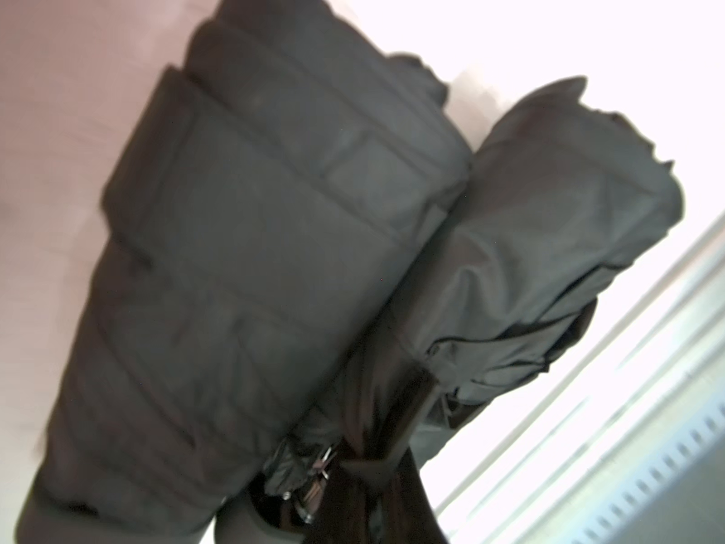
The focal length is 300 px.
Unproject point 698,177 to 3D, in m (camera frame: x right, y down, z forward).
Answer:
(0.143, -0.038, 0.125)

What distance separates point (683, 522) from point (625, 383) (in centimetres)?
15.7

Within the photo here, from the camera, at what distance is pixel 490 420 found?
148 millimetres

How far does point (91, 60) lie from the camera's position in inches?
3.06

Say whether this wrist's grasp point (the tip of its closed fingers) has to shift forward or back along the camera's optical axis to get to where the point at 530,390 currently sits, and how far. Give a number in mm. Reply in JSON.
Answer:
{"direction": "forward", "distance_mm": 51}

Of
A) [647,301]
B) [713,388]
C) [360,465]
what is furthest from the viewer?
[713,388]

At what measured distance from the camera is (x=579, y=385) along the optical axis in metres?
0.152

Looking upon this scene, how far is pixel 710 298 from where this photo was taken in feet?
0.494

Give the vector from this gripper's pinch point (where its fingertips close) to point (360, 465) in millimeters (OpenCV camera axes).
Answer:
(-3, -8, -27)

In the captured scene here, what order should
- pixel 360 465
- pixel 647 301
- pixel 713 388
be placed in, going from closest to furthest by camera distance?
pixel 360 465 < pixel 647 301 < pixel 713 388

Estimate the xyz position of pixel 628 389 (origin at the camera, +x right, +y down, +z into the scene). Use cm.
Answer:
(14.3, 5.9, 16.0)

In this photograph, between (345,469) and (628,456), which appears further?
(628,456)

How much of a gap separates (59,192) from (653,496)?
0.336m

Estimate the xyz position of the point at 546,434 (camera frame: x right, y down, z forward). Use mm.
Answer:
(98, 80, 160)

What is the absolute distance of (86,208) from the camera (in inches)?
3.46

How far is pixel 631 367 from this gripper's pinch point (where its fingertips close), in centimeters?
15.1

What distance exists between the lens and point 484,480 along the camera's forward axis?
0.162 metres

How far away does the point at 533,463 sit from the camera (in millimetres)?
165

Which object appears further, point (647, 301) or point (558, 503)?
point (558, 503)

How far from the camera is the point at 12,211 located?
8.5 centimetres

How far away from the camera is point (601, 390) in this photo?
15.7 centimetres

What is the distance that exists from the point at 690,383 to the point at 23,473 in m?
0.309

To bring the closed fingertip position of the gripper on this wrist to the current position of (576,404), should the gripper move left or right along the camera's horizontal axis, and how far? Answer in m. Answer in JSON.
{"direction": "right", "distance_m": 0.109}

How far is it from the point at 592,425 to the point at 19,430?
24.9 centimetres

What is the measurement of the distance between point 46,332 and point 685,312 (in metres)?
0.267

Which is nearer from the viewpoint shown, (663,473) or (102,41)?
(102,41)

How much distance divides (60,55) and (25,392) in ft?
0.315
